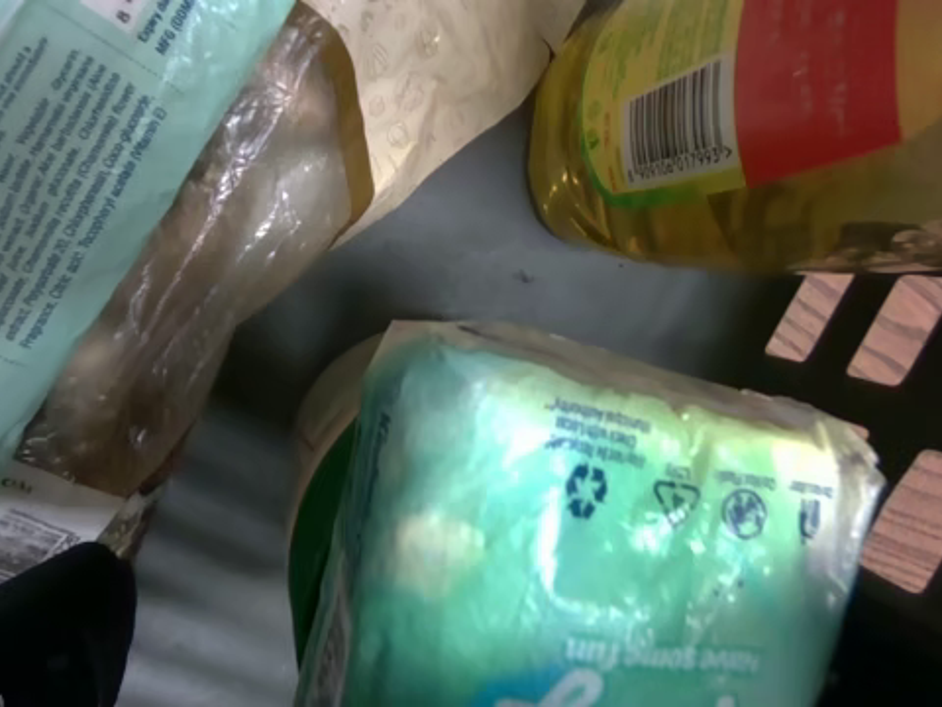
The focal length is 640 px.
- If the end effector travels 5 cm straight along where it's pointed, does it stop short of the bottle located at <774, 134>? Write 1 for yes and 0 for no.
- 0
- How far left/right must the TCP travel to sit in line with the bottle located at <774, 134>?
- Laterally, the bottle located at <774, 134> lies away from the gripper tips by 4.9 cm right.
